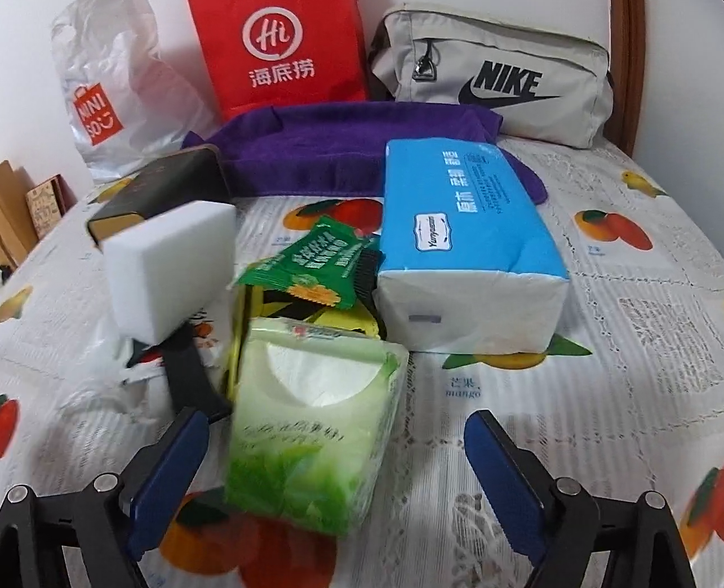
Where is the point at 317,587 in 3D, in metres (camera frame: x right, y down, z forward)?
(-0.015, 0.112, 0.097)

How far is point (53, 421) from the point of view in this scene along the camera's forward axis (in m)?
0.15

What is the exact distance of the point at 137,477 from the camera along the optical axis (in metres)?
0.06

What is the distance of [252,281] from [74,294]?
0.24 meters

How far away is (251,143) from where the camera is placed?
43.4 cm

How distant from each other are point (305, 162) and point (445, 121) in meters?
0.22

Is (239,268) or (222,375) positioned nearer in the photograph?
(222,375)

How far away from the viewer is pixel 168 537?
109 mm

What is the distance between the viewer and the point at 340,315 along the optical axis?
16.3cm

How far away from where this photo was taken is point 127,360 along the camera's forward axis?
148mm

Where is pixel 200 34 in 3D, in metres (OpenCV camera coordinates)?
(-0.227, -0.393, 0.366)

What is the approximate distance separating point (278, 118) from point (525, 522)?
1.731 ft

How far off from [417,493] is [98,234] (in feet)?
0.96

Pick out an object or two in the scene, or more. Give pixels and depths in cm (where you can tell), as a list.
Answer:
- fruit-printed tablecloth (639, 385)
- grey Nike pouch (492, 75): 36.2 cm
- green snack sachet (318, 267): 17.5 cm
- white foam block (171, 272): 14.2 cm
- green tissue pack (318, 430): 10.6 cm
- white plastic bag (115, 87): 32.8 cm

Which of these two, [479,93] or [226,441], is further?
[479,93]

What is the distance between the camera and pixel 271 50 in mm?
393

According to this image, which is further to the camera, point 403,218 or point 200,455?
point 403,218

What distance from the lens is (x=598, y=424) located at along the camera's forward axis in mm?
133
